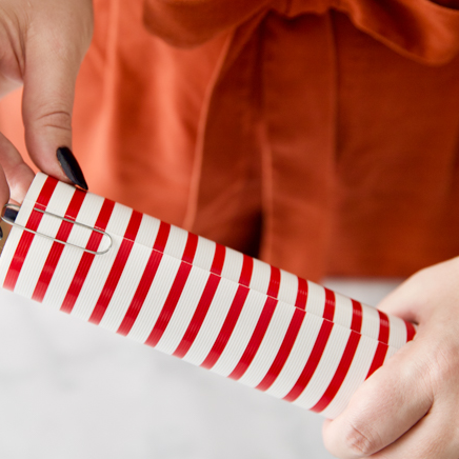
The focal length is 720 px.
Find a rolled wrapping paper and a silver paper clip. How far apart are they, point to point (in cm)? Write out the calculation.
Rolled wrapping paper: at (193, 297), depth ≈ 30.5 cm
Silver paper clip: at (15, 212), depth ≈ 29.1 cm
Difference across the image ≈ 8.1 cm
Depth difference = 30.5 − 29.1 = 1.4 cm
Total distance = √(difference across the image² + depth difference²) = √(8.1² + 1.4²) = 8.2 cm
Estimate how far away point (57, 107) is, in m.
0.319
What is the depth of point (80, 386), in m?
0.404
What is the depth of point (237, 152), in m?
0.419
